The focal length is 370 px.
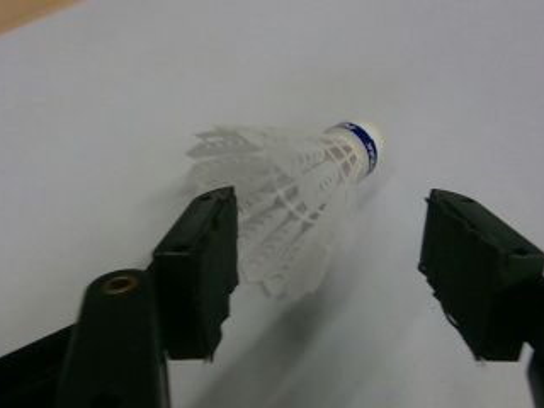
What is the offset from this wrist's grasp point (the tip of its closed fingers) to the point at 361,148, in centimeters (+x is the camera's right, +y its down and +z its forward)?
(1.8, -3.0, 3.4)

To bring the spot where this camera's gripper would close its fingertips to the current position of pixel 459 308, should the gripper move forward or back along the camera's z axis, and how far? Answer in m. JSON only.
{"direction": "back", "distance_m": 0.030}

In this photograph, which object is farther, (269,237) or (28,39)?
(28,39)

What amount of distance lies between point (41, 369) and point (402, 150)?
163mm

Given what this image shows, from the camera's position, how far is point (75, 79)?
7.60 inches

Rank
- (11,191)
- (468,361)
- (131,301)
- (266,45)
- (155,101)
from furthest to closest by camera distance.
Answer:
(266,45), (155,101), (11,191), (468,361), (131,301)

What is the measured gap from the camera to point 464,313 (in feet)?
0.263

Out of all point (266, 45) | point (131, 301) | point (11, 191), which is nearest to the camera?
point (131, 301)

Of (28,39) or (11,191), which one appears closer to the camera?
(11,191)

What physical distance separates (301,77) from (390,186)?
7.8cm

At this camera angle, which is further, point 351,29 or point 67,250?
point 351,29

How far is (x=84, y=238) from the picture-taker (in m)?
0.152

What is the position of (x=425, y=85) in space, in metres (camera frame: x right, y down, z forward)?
(0.086, -0.066, 0.200)

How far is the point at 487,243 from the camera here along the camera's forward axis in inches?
2.83

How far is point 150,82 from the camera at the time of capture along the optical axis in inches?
7.63

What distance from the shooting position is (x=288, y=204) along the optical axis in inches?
6.30

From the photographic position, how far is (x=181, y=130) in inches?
7.07

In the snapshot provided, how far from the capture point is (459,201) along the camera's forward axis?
8.9 centimetres

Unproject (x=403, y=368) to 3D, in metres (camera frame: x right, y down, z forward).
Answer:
(0.048, 0.060, 0.131)

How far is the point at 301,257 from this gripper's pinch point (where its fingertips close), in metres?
0.041

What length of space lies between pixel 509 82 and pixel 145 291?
8.98 inches

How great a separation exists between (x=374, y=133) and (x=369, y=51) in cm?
8.6

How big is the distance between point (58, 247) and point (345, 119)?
0.460 ft

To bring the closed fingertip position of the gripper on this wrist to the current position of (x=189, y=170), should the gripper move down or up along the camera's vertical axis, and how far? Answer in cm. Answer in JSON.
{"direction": "up", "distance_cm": 2.3}

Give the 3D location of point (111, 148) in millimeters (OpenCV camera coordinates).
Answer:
(-73, -25, 173)

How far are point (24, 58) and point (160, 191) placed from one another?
111 mm

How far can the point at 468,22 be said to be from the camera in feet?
0.747
